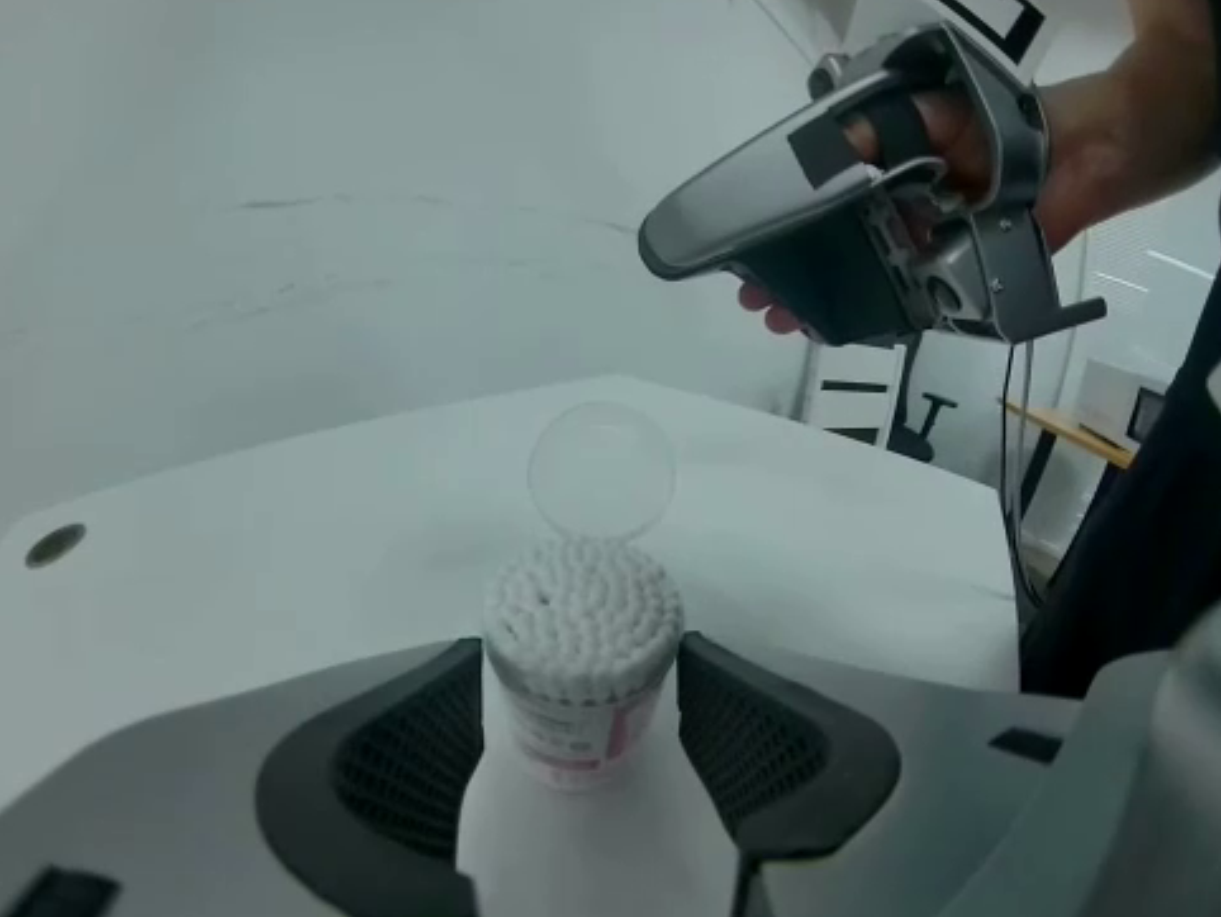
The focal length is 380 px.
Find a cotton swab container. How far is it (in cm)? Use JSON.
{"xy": [583, 616], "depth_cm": 8.5}
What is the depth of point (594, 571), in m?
0.095
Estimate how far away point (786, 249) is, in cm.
13.1
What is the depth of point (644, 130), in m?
0.760
